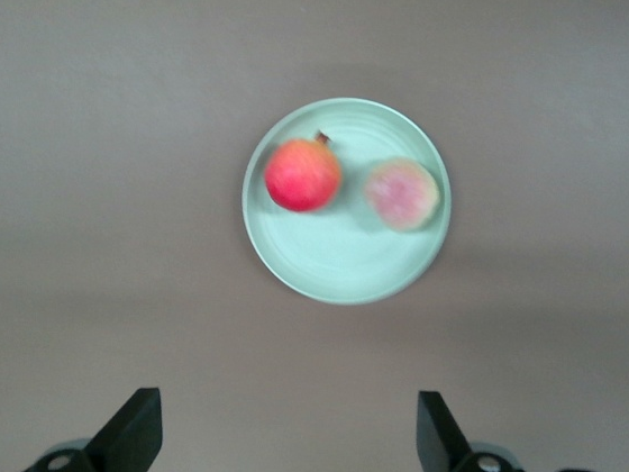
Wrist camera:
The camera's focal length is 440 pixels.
Operator: How far does the spot at (163,305) lie from the point of view of this shot? Answer in a sentence.
Robot: The distance from the camera to the spot at (163,305) is 53.5 centimetres.
Operator: I need to know if the spot at (99,370) is closer than 85 centimetres to the camera.
Robot: yes
Operator: 30 centimetres — is the spot at (144,296) closer than that to the camera?
Robot: no
Operator: how far between the spot at (575,465) and the spot at (64,269)
Answer in a sentence.
Robot: The distance from the spot at (575,465) to the spot at (64,269) is 68.2 centimetres.
